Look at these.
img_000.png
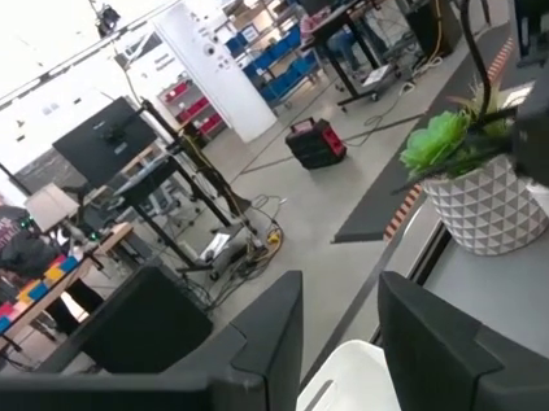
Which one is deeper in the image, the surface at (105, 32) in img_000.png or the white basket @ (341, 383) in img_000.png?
surface at (105, 32) in img_000.png

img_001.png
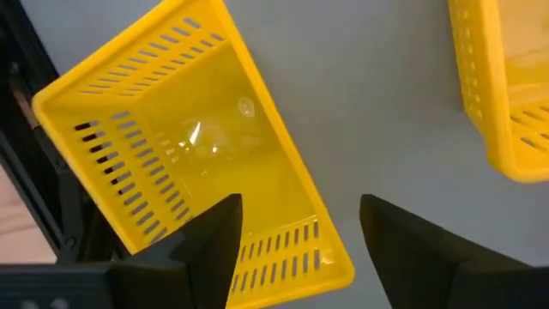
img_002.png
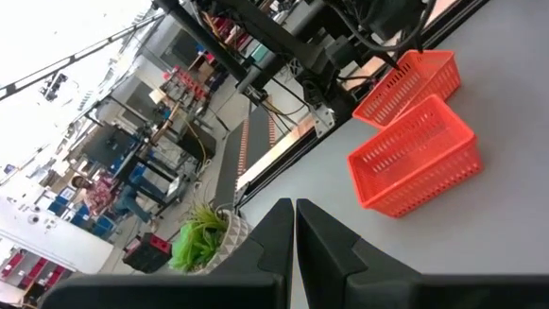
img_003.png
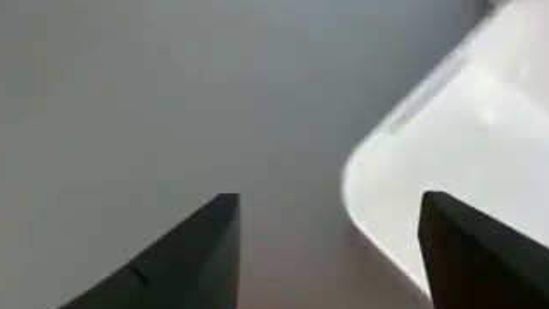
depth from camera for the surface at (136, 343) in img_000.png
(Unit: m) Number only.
2.52

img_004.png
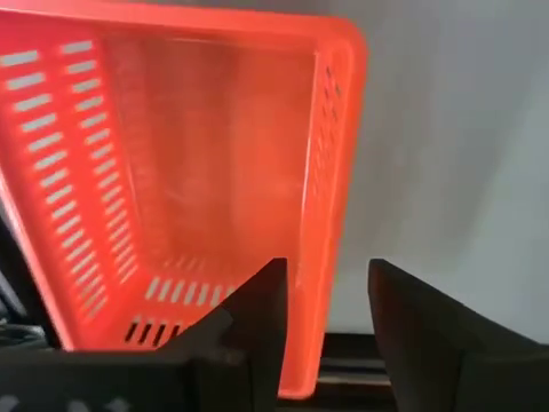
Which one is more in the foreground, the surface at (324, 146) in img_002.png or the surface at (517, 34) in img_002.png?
surface at (517, 34) in img_002.png

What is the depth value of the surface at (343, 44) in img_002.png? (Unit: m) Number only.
0.48

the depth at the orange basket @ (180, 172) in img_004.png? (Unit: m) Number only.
0.21

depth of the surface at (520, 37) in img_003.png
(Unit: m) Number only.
0.27

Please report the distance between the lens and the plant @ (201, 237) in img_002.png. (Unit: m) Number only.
0.51

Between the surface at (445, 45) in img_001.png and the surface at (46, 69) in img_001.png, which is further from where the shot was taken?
surface at (46, 69) in img_001.png

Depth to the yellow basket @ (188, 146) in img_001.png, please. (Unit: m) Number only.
0.24

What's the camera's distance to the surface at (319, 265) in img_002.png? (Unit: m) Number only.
0.07

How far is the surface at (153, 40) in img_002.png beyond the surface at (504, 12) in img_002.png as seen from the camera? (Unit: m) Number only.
4.29

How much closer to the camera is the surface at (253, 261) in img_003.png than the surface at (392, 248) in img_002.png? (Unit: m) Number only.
0.11

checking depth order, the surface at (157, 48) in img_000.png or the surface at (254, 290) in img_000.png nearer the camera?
surface at (254, 290) in img_000.png

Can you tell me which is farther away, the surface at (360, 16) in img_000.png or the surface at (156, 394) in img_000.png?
surface at (360, 16) in img_000.png

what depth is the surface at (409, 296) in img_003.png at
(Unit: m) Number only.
0.29

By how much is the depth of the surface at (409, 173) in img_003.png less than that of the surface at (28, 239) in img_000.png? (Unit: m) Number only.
2.84

